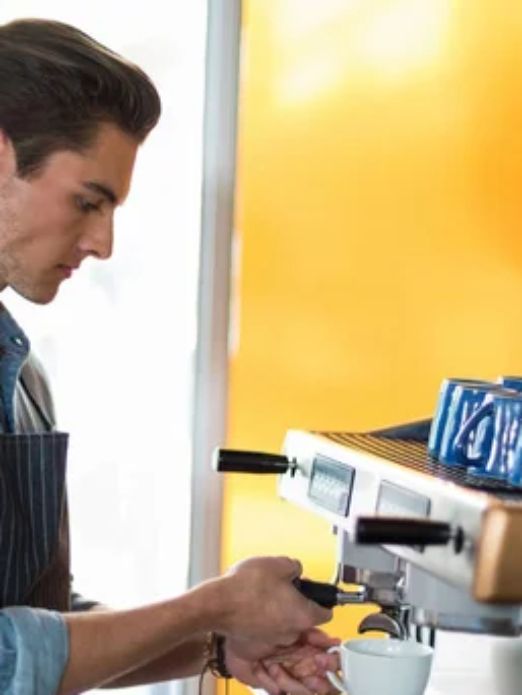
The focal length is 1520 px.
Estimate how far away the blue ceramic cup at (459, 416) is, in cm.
165.6
